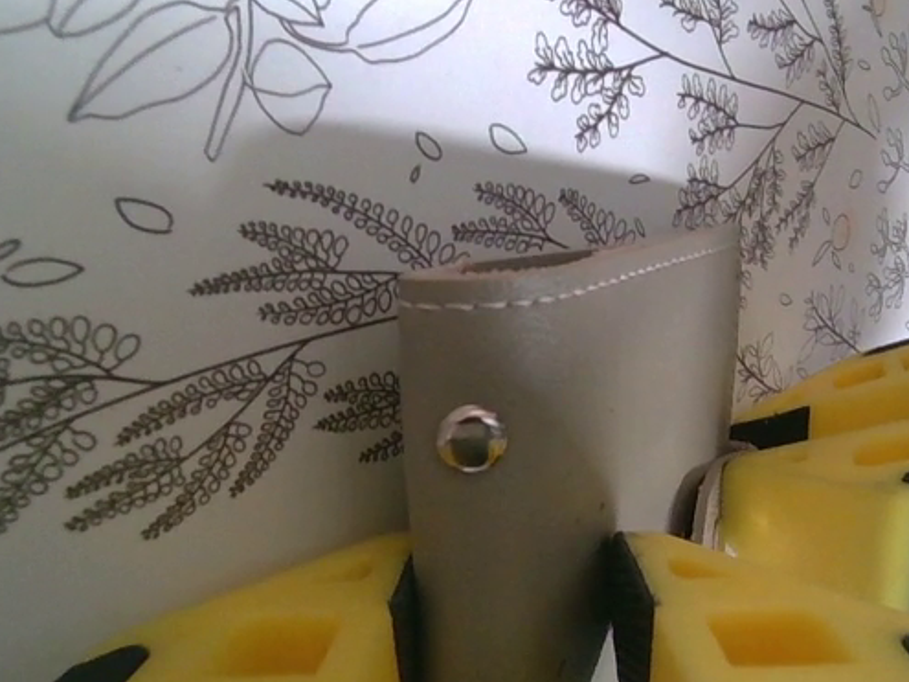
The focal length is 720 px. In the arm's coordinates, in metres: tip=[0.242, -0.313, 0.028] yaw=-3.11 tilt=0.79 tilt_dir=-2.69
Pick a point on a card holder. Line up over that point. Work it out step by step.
Card holder: pixel (577, 414)
Spot straight below the gripper: (523, 564)
Gap right in the picture ≈ -0.002 m
Gap up in the picture ≈ 0.024 m
Picture right, in the arm's axes = (cos(yaw), sin(yaw)) = (cos(-3.11), sin(-3.11)) = (-1.000, -0.032)
Picture up, in the arm's axes = (-sin(yaw), cos(yaw)) = (0.032, -1.000)
Move = gap right × picture right + gap up × picture up = -0.002 × (-1.000, -0.032) + 0.024 × (0.032, -1.000) = (0.003, -0.024) m
New position = tip + move = (0.242, -0.313) + (0.003, -0.024) = (0.245, -0.337) m
Distance to move = √(0.003² + (-0.024)²) = 0.024 m
Lined up before the move (within 0.02 m)? 0.024 ≥ 0.02, so no
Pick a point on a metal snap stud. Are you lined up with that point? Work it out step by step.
Metal snap stud: pixel (471, 440)
Spot straight below the gripper: (523, 564)
Gap right in the picture ≈ -0.016 m
Gap up in the picture ≈ 0.025 m
Picture right, in the arm's axes = (cos(yaw), sin(yaw)) = (cos(-3.11), sin(-3.11)) = (-1.000, -0.032)
Picture up, in the arm's axes = (-sin(yaw), cos(yaw)) = (0.032, -1.000)
Move = gap right × picture right + gap up × picture up = -0.016 × (-1.000, -0.032) + 0.025 × (0.032, -1.000) = (0.017, -0.024) m
New position = tip + move = (0.242, -0.313) + (0.017, -0.024) = (0.259, -0.337) m
Distance to move = √(0.017² + (-0.024)²) = 0.029 m
Lined up (within 0.02 m)? 0.029 ≥ 0.02, so no
